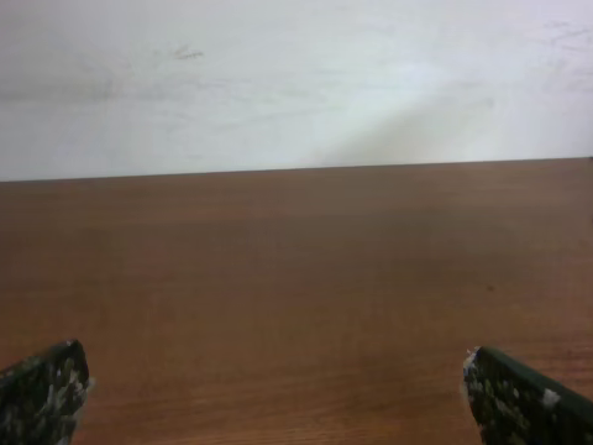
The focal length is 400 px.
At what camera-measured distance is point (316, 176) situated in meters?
0.609

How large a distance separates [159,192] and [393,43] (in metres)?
0.386

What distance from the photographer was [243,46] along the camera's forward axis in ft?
1.762

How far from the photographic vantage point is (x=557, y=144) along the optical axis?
67.8 centimetres

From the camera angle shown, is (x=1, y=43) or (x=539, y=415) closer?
(x=539, y=415)

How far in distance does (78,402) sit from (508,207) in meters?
0.557

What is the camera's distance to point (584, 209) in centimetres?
53.1

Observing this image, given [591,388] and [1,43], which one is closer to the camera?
[591,388]

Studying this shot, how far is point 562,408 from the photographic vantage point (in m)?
0.068

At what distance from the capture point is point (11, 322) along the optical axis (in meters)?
0.335

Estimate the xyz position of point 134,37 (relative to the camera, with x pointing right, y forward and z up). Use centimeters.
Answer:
(-21.1, 51.3, 24.0)

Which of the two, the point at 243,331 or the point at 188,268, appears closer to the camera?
the point at 243,331

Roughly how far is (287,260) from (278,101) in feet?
0.873

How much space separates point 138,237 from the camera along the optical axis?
45.3 centimetres

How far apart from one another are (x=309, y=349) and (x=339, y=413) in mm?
59

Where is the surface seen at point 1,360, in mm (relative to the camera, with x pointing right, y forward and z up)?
(-228, 301, -106)

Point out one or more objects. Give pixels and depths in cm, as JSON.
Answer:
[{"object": "white wall", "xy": [285, 74], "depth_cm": 56.3}]

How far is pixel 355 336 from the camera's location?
33.1cm
